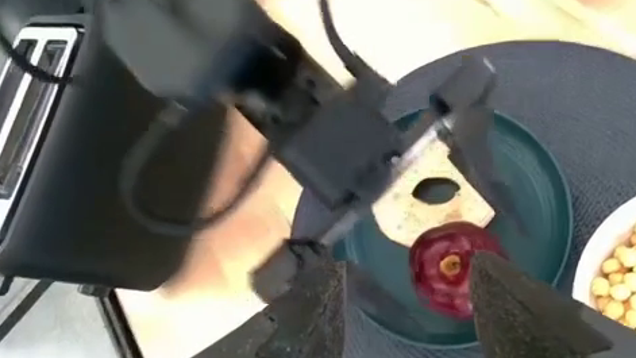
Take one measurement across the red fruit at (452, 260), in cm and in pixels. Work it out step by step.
True size: about 6.2 cm
Edges: (428, 305), (472, 224)
Apparent size = sqrt((472 - 428)^2 + (305 - 224)^2) = 92 px
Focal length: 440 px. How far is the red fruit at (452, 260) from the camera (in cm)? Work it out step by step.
Distance = focal length * true size / apparent size = 440 * 6.2 / 92 = 29.7 cm
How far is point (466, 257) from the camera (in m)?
0.28
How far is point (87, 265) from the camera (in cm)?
39.1
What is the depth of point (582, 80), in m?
0.36
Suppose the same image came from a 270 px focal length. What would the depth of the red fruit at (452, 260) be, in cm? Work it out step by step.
Distance = focal length * true size / apparent size = 270 * 6.2 / 92 = 18.2 cm
